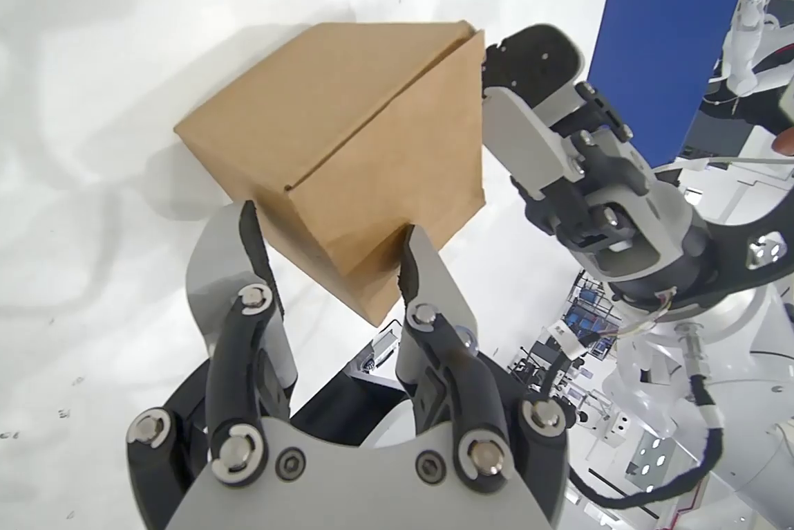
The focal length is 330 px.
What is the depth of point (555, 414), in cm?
7.1
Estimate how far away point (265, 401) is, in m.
0.07
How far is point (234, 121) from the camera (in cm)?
11.2
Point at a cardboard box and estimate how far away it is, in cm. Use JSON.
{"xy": [350, 136], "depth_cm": 8.5}
